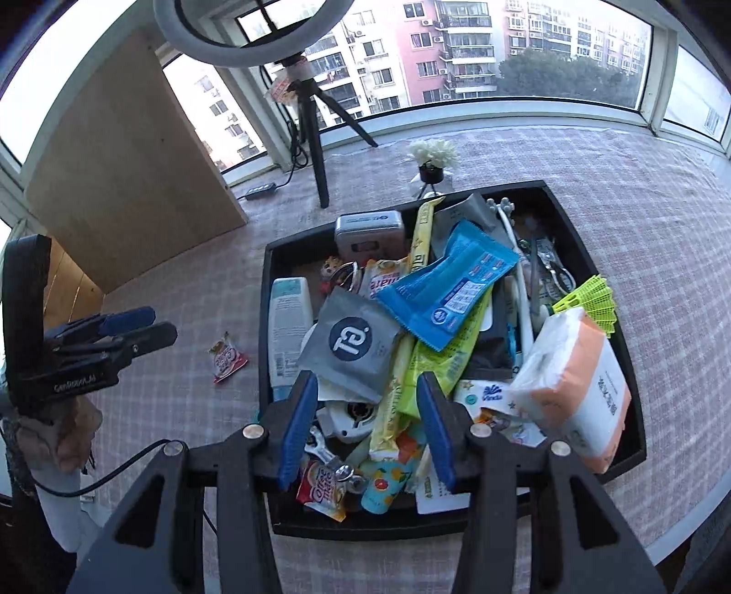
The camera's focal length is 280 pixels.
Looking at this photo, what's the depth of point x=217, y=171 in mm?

347

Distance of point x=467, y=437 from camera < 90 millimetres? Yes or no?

Yes.

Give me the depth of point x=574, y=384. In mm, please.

128

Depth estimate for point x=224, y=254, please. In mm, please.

409

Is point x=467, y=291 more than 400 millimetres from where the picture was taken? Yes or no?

No.

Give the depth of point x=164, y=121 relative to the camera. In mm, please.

254

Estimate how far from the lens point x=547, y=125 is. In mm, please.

361

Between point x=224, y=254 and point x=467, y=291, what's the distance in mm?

375

